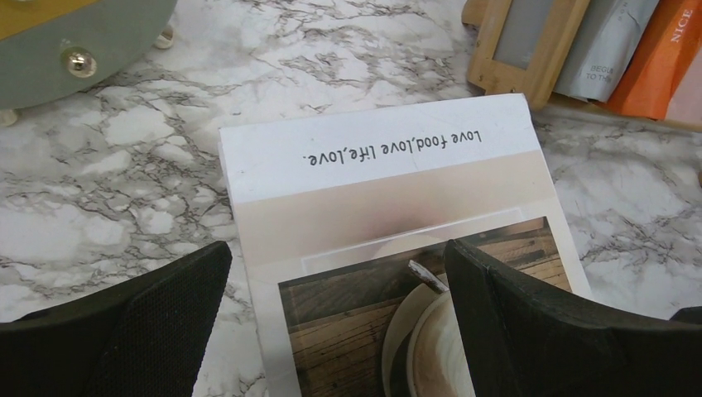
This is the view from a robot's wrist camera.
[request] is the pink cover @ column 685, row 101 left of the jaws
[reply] no
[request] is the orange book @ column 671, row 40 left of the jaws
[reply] no
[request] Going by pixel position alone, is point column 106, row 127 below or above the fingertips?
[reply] In the photo, point column 106, row 127 is above the fingertips.
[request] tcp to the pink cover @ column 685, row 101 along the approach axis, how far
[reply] 16.8 centimeters from the fingertips.
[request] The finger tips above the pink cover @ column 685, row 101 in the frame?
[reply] No.
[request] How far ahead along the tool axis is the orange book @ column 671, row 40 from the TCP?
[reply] About 17.2 centimeters.
